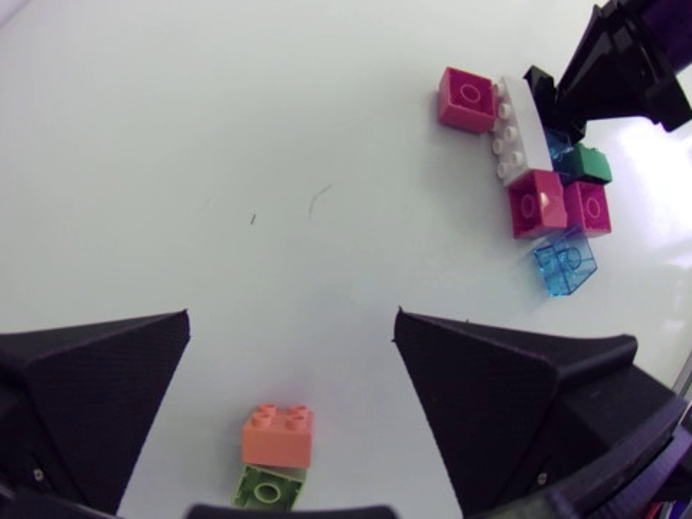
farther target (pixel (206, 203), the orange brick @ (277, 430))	Pixel (206, 203)
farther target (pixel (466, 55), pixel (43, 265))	Pixel (466, 55)
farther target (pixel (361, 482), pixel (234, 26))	Pixel (234, 26)
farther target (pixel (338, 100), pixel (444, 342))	Pixel (338, 100)
